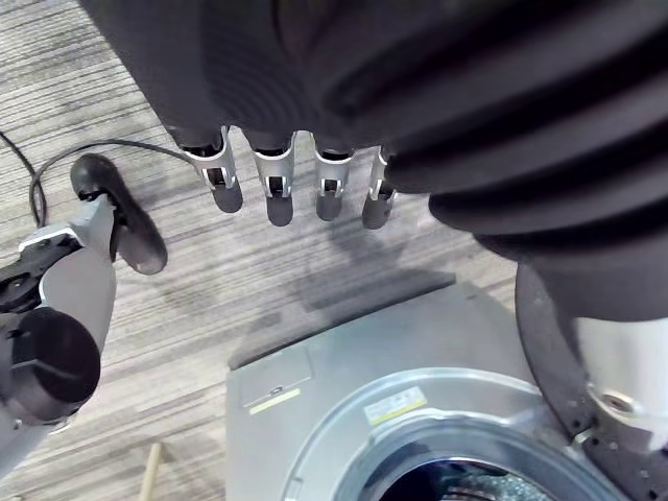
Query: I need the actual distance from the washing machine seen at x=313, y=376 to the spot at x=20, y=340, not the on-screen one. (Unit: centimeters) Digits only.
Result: 40.7
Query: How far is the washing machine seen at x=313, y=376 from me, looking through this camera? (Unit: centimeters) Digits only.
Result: 54.7
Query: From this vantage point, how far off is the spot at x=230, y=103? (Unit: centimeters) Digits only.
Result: 8.4
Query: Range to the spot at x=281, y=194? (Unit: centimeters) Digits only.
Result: 18.7
